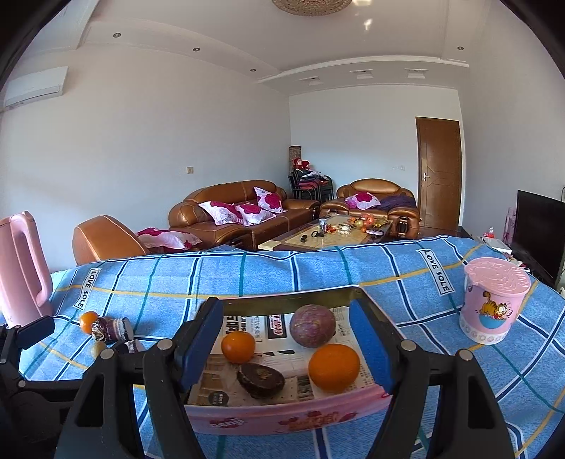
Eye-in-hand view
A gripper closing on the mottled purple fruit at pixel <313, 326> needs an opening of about 0.048 meters.
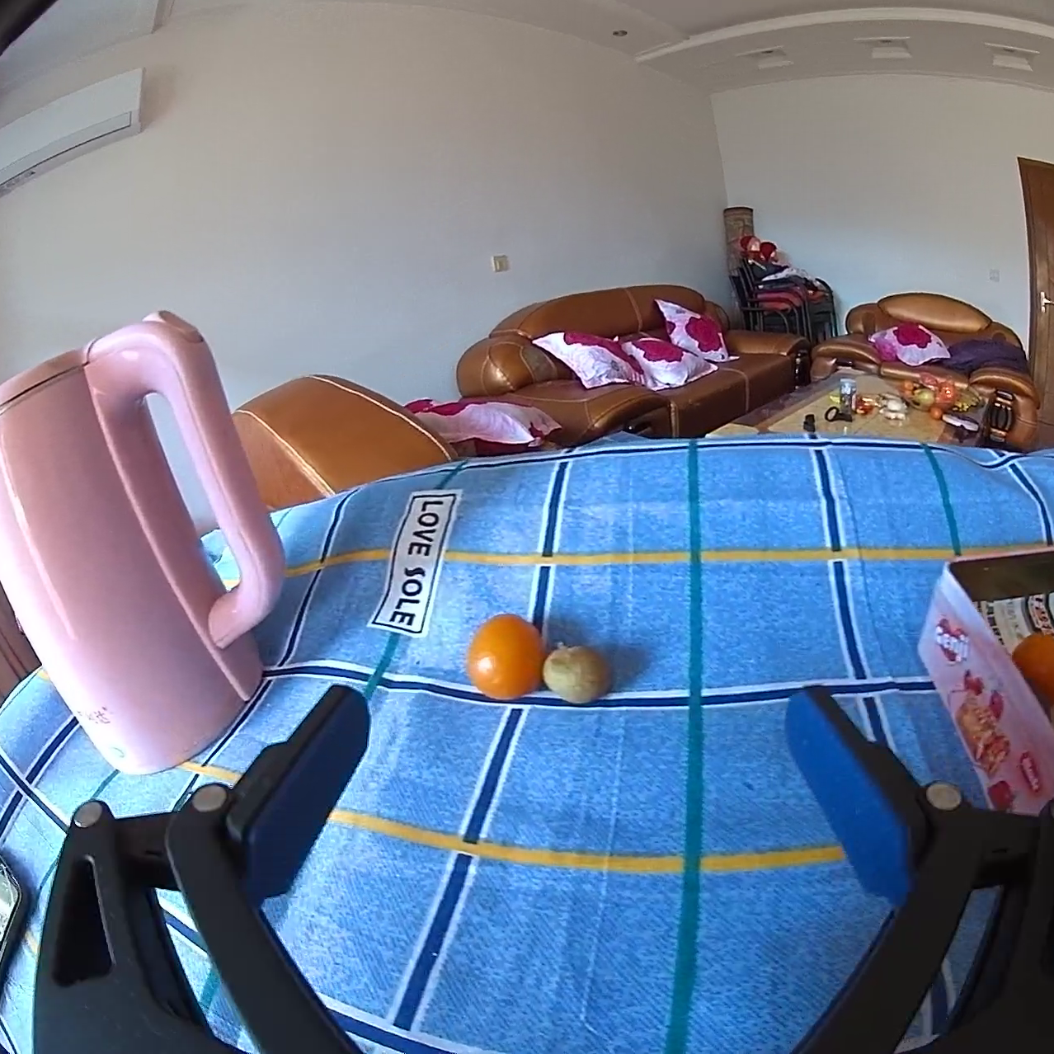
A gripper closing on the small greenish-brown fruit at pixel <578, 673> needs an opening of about 0.030 meters.
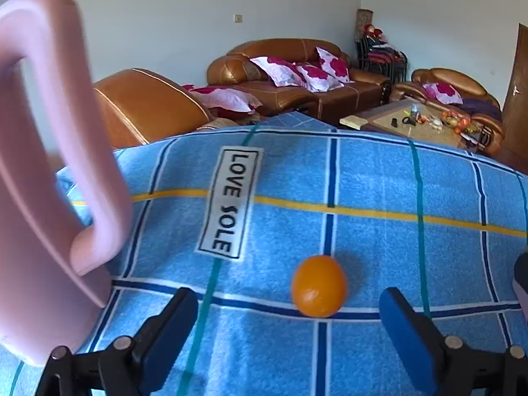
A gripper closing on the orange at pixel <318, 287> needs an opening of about 0.036 meters.
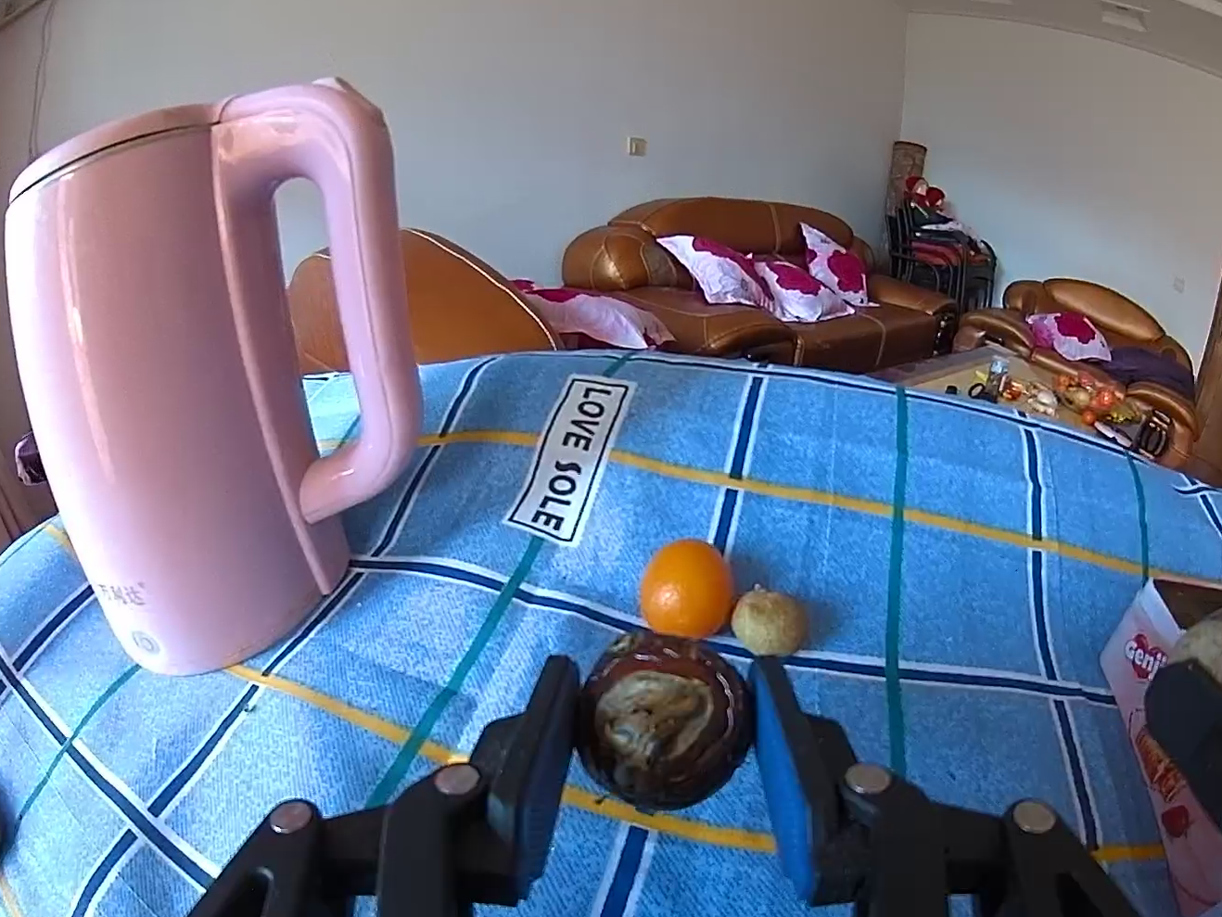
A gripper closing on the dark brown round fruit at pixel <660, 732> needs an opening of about 0.035 meters.
